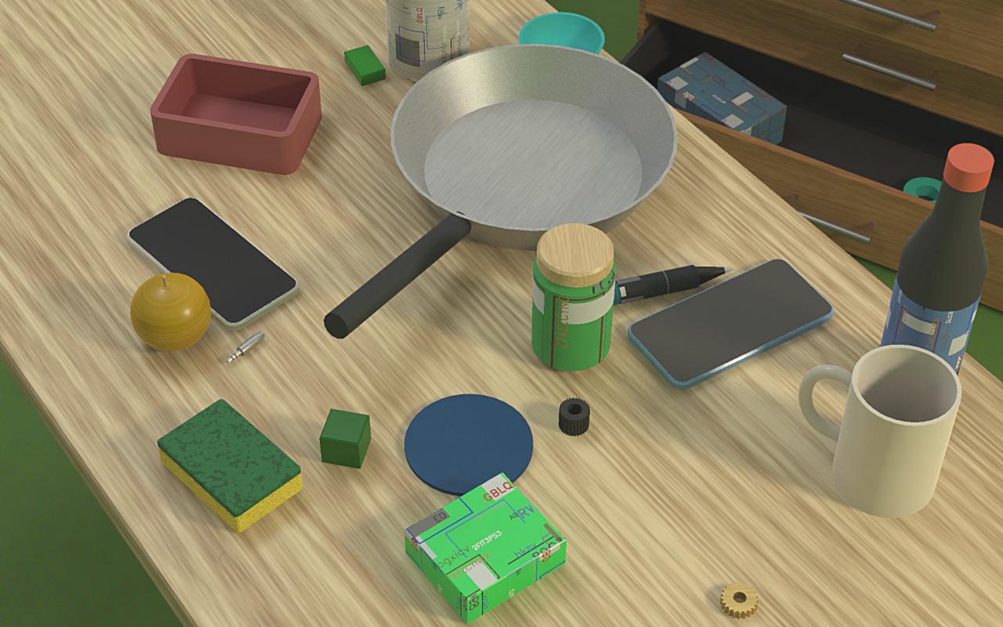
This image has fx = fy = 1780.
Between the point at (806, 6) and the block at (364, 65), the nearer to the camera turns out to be the block at (364, 65).
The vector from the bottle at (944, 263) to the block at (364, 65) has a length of 0.60m.
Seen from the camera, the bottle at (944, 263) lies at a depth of 1.22m.
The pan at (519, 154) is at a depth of 1.53m.
